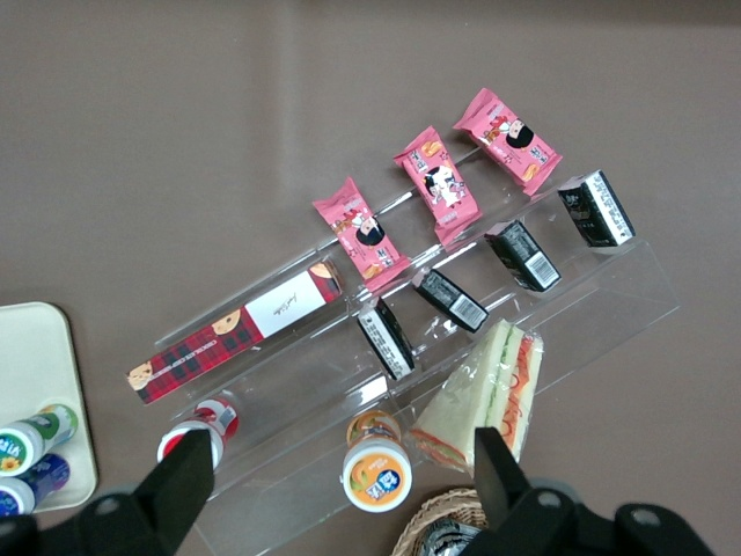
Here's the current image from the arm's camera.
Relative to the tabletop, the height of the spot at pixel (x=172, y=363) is 111 mm.
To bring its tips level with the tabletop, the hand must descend 416 mm.
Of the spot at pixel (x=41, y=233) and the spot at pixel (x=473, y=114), the spot at pixel (x=473, y=114) is higher.
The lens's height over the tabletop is 567 mm.
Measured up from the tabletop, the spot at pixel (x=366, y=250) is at 66 mm.
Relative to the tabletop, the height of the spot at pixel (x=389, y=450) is 230 mm.
